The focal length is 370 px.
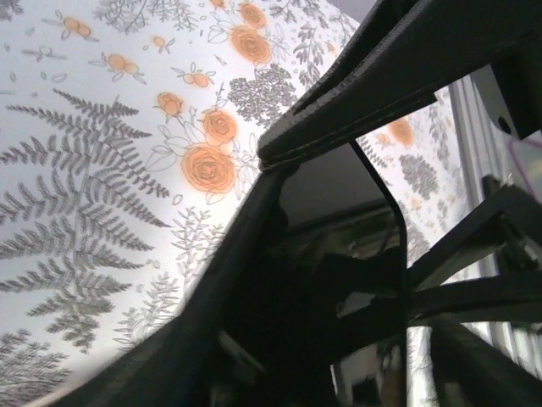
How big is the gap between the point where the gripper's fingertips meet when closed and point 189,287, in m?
0.153

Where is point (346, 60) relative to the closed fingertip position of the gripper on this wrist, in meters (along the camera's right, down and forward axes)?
(0.012, -0.078, 0.015)

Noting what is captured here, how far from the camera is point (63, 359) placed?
19.1 centimetres

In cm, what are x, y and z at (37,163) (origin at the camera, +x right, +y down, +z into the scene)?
(-13.2, -2.3, 22.1)

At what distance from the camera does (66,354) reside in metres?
0.192

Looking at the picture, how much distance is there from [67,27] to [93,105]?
0.062m

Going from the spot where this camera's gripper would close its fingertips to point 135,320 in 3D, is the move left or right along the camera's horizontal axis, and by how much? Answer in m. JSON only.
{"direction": "left", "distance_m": 0.086}

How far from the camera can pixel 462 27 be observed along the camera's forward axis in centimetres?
7.1

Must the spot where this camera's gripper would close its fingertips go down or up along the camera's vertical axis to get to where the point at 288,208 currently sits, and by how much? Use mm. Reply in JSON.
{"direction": "up", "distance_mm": 33}

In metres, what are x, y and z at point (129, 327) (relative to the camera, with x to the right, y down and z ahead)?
(-0.077, 0.069, 0.210)

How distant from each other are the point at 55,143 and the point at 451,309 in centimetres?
23.0

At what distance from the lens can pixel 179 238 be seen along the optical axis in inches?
9.58

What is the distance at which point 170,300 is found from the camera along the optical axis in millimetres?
225

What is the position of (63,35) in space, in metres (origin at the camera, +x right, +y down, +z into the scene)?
(-0.140, -0.114, 0.260)

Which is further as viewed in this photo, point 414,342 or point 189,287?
point 414,342

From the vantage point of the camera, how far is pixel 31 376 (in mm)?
183

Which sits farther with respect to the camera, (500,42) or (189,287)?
(189,287)

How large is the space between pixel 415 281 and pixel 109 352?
16.1 centimetres

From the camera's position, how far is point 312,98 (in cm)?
10.8

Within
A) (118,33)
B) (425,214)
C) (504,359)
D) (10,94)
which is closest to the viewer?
(504,359)

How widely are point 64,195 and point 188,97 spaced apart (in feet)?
0.381

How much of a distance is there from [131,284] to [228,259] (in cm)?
15.3

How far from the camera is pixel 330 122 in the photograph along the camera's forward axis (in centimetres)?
9.3

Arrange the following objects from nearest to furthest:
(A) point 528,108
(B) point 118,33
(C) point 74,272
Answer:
(A) point 528,108, (C) point 74,272, (B) point 118,33

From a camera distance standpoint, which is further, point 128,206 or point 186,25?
point 186,25

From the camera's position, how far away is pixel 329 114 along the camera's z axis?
0.092 m

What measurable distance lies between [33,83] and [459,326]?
266 millimetres
